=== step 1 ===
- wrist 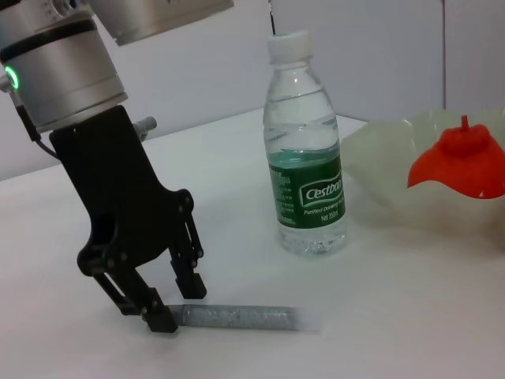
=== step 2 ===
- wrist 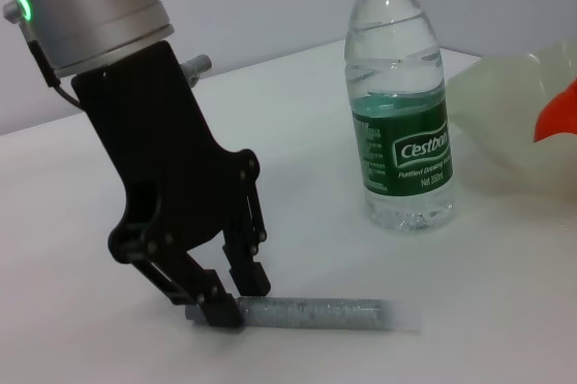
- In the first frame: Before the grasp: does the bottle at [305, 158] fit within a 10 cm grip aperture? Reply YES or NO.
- YES
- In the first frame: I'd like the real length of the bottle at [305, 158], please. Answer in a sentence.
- Tip to tip, the bottle at [305, 158] measures about 18.0 cm.
